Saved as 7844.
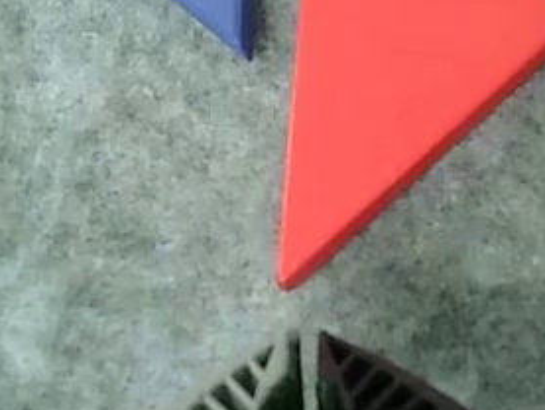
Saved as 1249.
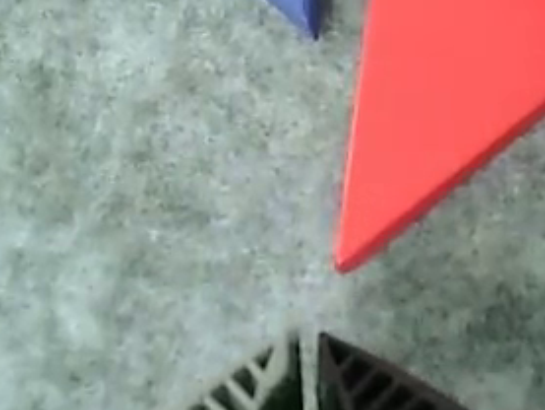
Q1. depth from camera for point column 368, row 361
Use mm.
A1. 121

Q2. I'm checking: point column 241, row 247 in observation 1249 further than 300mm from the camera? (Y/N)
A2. N

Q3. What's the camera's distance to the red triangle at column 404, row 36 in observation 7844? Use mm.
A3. 153

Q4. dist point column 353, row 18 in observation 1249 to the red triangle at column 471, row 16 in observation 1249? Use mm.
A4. 25

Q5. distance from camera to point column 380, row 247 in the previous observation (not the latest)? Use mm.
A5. 154

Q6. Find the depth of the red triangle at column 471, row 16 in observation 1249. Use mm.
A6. 151

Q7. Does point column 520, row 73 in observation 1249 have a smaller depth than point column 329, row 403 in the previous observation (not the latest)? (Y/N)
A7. N

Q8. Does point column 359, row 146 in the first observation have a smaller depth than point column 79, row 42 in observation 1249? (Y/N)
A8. Y

